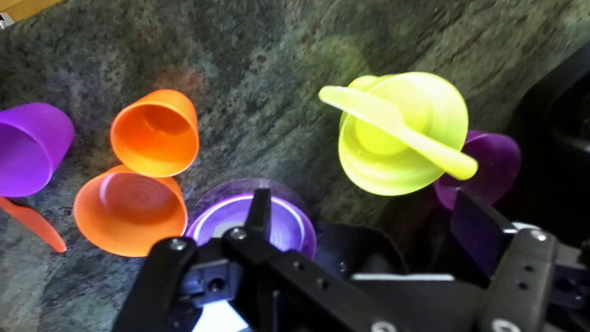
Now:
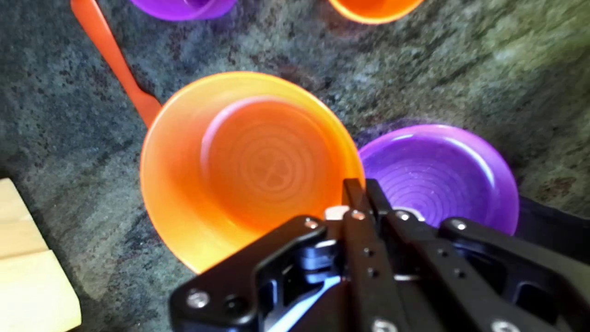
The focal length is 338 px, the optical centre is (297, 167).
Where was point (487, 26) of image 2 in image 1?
[268, 126]
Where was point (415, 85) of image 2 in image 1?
[230, 168]
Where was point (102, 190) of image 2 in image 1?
[7, 275]
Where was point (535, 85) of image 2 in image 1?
[311, 155]
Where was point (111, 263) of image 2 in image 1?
[35, 319]
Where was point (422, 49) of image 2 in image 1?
[228, 146]
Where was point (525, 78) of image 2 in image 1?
[303, 152]
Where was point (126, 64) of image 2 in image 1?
out of view
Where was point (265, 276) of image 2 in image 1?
on the gripper
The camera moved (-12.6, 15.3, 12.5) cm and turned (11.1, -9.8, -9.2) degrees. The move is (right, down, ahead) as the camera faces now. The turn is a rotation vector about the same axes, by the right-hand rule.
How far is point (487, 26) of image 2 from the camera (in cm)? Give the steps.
Same point in image 1: (268, 126)
Lens distortion: small
Without the rotation = (268, 126) rotated by (-11.1, 9.8, 9.2) degrees = (328, 192)
Disparity in y = 192 - 26 = 166 px
Pixels from centre = 192 - 167 = 25 px
Depth = (focal length * move down - pixels from centre * move ahead) / disparity = (338 * 15.3 - 25 * 12.5) / 166 = (5171.4 - 312.5) / 166 = 4858.9 / 166 = 29.3 cm
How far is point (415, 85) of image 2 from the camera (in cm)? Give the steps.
Same point in image 1: (230, 168)
Lens distortion: small
Without the rotation = (230, 168) rotated by (-11.1, 9.8, 9.2) degrees = (283, 227)
Disparity in y = 227 - 85 = 142 px
Pixels from centre = 227 - 167 = 60 px
Depth = (focal length * move down - pixels from centre * move ahead) / disparity = (338 * 15.3 - 60 * 12.5) / 142 = (5171.4 - 750) / 142 = 4421.4 / 142 = 31.1 cm
